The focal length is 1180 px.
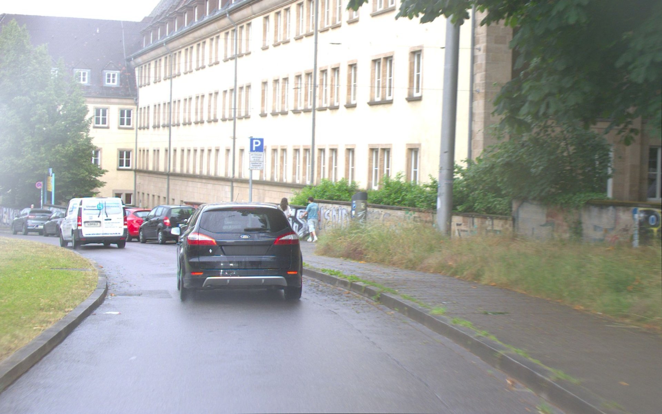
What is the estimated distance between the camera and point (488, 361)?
36.3 feet

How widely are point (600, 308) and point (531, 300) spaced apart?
1.62 m

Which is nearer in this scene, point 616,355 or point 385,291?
point 616,355

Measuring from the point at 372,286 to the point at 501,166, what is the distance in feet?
52.1

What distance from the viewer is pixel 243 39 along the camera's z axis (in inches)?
3010

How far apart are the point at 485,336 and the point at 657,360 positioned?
1.98 m

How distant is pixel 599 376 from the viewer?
918cm

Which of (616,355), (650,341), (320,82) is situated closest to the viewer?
(616,355)

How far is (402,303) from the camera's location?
16.2 metres

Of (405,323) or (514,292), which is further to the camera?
(514,292)

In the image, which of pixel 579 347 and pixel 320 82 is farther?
pixel 320 82

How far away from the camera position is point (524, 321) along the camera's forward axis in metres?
13.3

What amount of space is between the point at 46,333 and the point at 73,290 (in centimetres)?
597

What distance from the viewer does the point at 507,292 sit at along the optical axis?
57.4ft

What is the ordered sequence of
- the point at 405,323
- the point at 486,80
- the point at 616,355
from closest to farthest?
the point at 616,355 → the point at 405,323 → the point at 486,80

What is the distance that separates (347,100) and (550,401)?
159ft

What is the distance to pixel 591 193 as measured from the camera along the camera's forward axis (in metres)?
32.4

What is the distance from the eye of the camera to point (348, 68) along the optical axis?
56990 millimetres

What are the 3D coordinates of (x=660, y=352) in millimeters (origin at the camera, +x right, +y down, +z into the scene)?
(2952, 1322, 10522)

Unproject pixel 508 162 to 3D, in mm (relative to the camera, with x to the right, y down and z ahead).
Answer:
(5083, -1140, 33392)

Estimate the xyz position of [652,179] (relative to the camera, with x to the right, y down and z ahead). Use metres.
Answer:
(11.86, -0.85, 43.29)

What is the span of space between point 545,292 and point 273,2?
2093 inches

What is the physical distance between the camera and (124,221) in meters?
42.2
